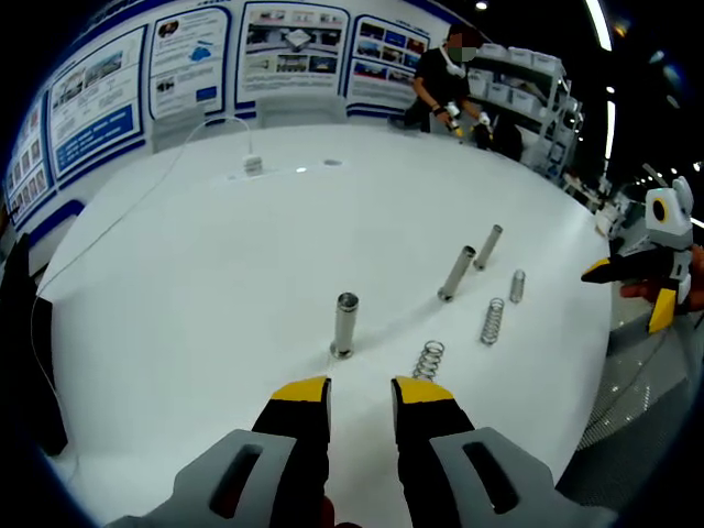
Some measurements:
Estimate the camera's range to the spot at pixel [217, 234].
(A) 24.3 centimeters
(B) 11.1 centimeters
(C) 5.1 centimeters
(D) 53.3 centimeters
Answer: A
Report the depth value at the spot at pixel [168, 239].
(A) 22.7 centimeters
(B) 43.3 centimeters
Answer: A
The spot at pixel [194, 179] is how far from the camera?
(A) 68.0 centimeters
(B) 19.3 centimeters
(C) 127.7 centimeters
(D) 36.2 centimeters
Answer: D
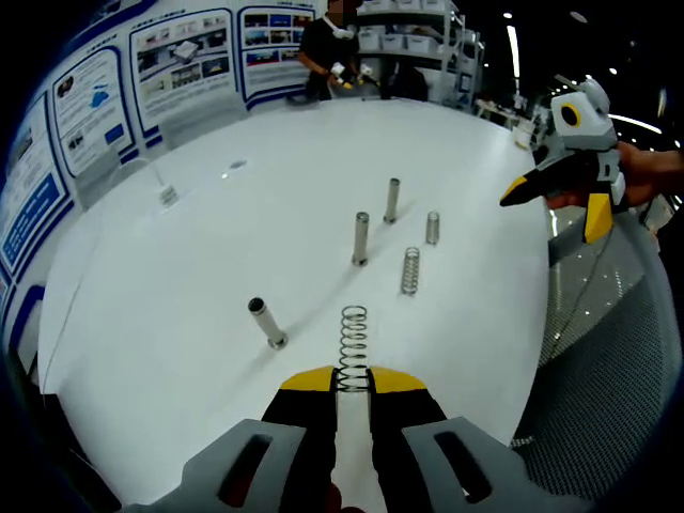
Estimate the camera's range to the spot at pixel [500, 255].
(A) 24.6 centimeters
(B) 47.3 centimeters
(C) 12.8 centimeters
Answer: A
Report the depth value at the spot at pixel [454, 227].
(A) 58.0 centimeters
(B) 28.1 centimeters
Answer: B
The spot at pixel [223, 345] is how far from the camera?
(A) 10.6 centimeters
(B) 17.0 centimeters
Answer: B
